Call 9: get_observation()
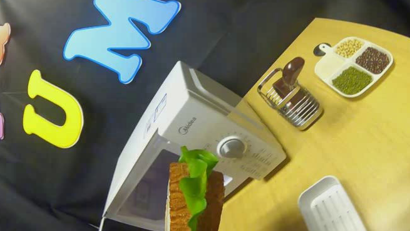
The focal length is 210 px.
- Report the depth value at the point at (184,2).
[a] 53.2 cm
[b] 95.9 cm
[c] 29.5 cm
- [a]
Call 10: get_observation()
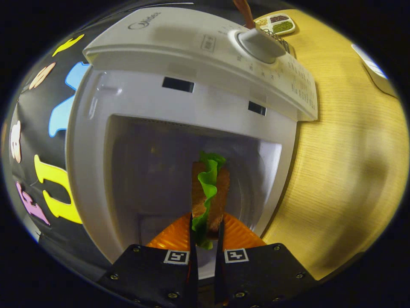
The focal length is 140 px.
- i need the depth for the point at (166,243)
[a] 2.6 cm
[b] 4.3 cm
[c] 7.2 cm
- [c]
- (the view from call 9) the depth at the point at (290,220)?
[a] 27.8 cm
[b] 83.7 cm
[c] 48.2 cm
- [a]
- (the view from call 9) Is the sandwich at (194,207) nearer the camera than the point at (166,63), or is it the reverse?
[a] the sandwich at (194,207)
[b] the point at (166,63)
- [a]
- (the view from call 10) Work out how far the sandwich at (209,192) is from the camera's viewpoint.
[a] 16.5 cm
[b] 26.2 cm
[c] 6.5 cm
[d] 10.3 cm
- [d]
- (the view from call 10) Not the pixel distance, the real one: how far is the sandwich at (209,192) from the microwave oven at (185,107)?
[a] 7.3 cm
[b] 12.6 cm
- [a]
